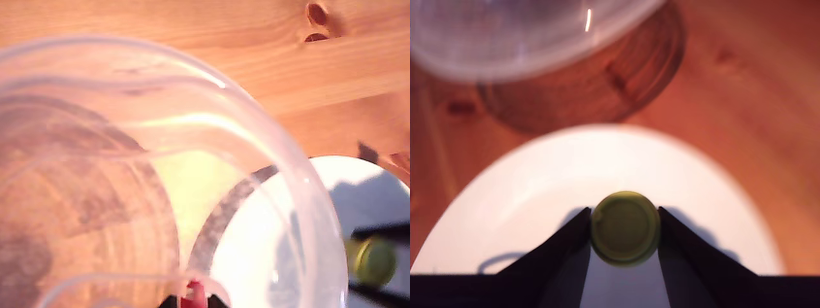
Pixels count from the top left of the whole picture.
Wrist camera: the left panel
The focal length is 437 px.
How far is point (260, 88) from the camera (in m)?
0.306
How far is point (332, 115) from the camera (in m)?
0.327
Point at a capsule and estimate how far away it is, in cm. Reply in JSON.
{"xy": [370, 258], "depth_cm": 25.6}
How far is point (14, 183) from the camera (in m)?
0.250
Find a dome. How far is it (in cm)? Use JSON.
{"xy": [84, 218], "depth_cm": 26.4}
